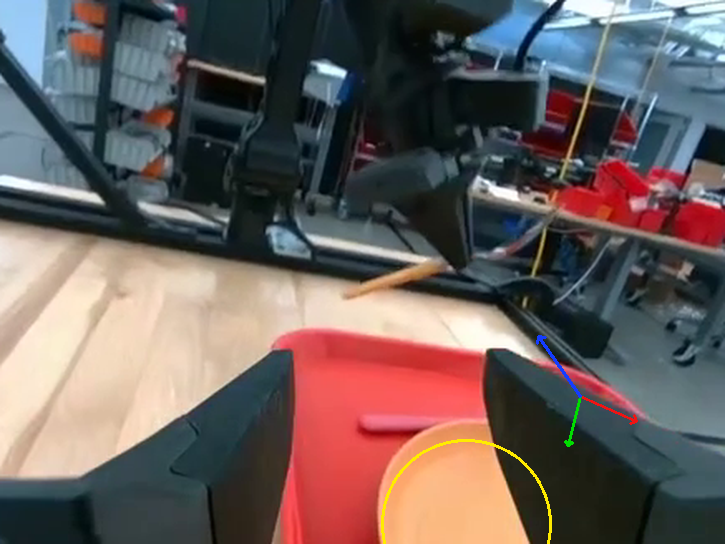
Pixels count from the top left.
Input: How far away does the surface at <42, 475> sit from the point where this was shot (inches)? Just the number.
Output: 11.1
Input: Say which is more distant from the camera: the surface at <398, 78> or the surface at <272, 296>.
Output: surface at <272, 296>
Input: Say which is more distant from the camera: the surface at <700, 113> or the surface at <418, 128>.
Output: surface at <700, 113>
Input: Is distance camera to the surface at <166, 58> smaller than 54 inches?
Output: no
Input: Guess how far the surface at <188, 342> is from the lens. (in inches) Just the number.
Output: 17.7
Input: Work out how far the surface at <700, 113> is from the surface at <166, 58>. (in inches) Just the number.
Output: 178.8
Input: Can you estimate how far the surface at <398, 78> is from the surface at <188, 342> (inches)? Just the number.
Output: 10.7
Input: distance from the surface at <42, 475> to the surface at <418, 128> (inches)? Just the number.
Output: 11.8
